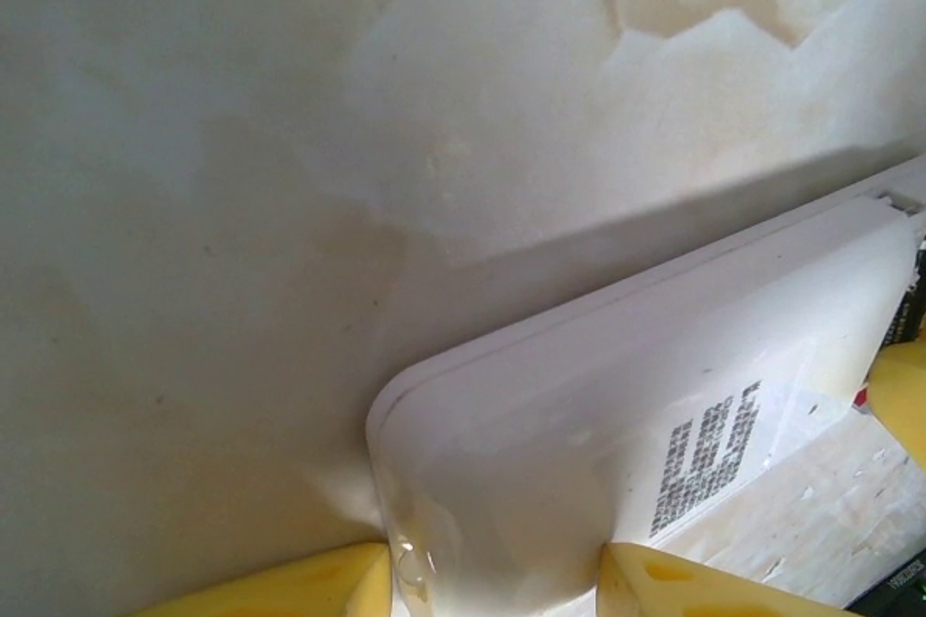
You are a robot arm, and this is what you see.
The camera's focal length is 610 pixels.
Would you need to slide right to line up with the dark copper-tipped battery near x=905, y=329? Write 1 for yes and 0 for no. 1
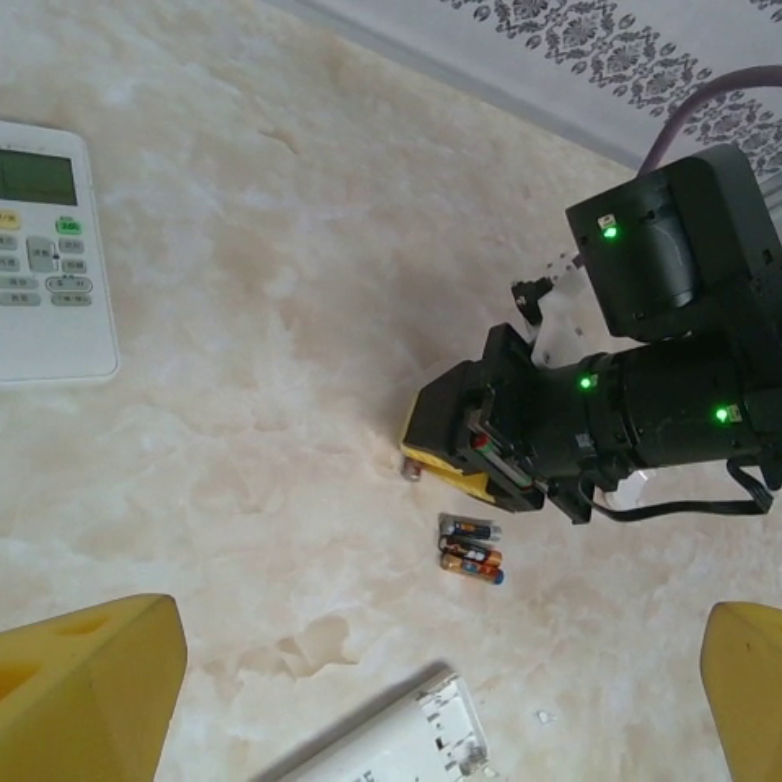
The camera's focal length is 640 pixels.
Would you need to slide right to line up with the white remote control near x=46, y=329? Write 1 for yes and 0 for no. 0
